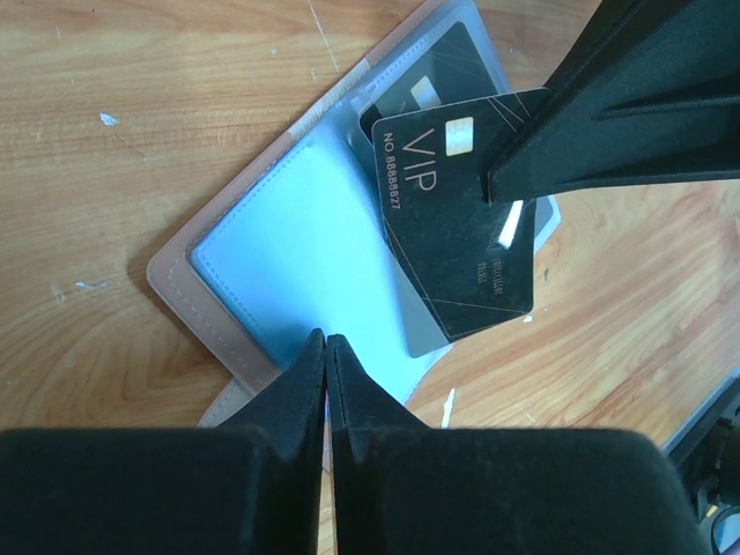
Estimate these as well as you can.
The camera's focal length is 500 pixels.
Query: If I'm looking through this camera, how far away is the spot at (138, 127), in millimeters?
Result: About 120 millimeters.
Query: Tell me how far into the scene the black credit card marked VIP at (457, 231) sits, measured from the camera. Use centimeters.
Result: The camera is 16.8 centimeters from the black credit card marked VIP at (457, 231).
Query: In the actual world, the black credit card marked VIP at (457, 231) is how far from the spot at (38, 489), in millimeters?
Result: Just about 149 millimeters.
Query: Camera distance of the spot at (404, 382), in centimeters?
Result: I'd estimate 17.7 centimeters.
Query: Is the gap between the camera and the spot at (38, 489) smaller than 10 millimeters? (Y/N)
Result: N
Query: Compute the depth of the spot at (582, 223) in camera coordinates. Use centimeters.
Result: Depth: 26.9 centimeters.
